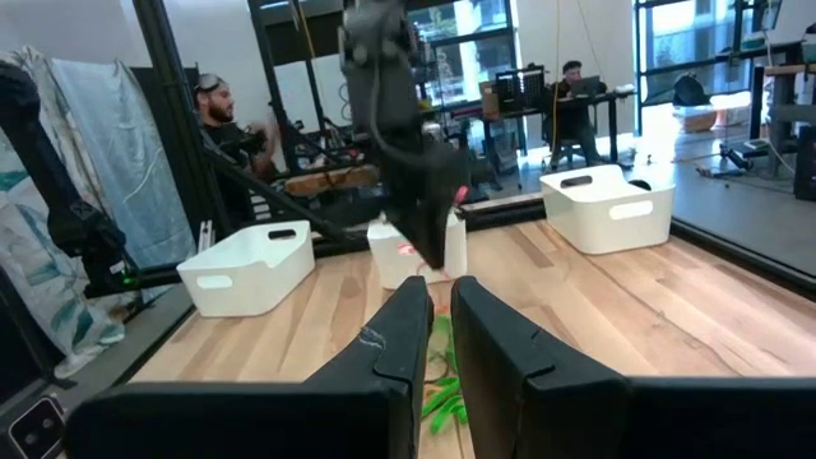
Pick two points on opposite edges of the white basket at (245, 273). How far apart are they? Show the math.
Physical size ≈ 19.6 cm
Opposite edges: (194, 300), (311, 242)
Size in pixels = √((311 − 194)² + (300 − 242)²) = 131 px
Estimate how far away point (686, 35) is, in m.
3.799
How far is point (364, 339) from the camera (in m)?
0.071
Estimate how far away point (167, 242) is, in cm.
253.0
